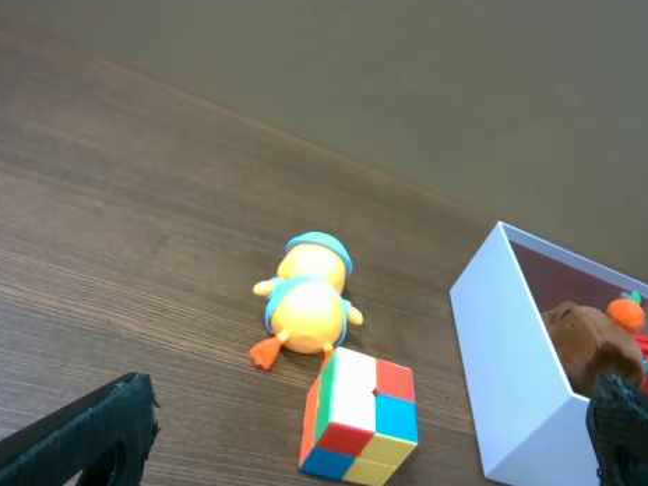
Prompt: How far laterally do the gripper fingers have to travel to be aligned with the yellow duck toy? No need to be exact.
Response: Left by 4 cm

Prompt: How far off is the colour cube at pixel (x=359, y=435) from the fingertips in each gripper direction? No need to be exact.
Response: Left by 1 cm, down by 12 cm, forward by 9 cm

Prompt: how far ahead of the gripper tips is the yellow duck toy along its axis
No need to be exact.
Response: 17 cm

